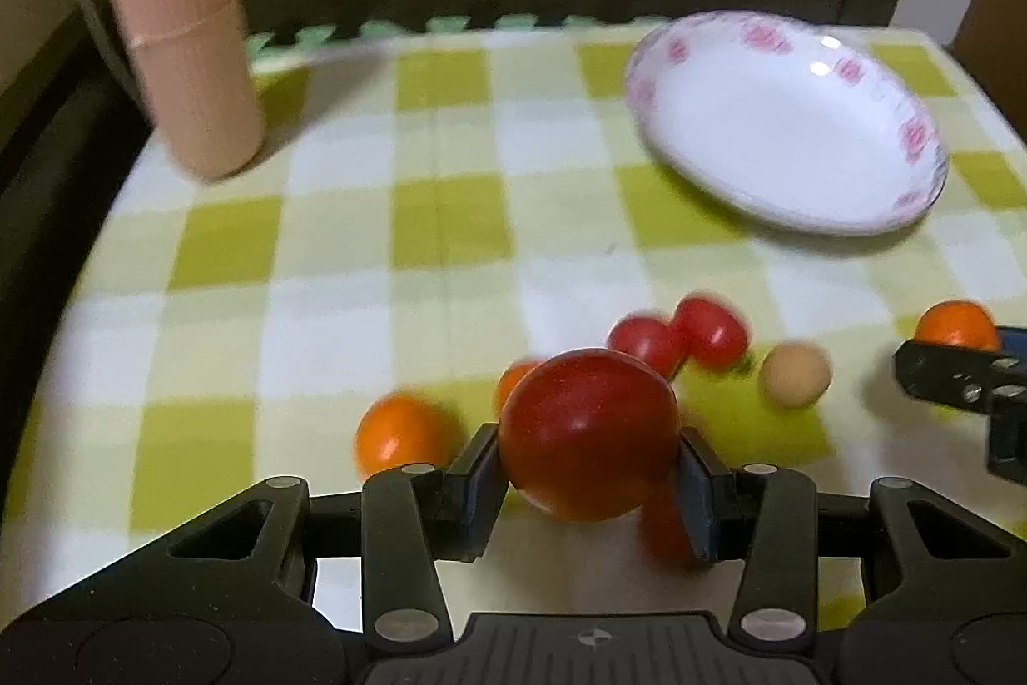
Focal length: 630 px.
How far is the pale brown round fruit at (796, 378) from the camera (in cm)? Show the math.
True span: about 2.7 cm
Opposite edges: (796, 341), (796, 409)
Span in pixels = 409 - 341 = 68 px
Depth = focal length * true span / span in pixels = 630 * 2.7 / 68 = 25.0 cm
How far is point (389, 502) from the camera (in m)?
0.090
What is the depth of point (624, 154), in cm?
31.9
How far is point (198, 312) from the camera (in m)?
0.235
